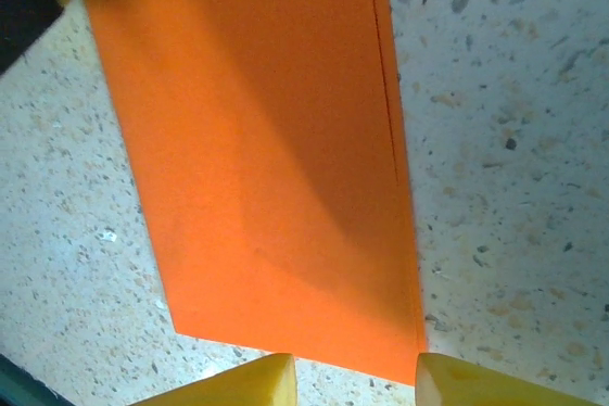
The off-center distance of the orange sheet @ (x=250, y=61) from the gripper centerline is 26 mm left.
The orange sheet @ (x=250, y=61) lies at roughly 105 mm from the camera.
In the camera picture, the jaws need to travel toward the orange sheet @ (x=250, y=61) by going up.
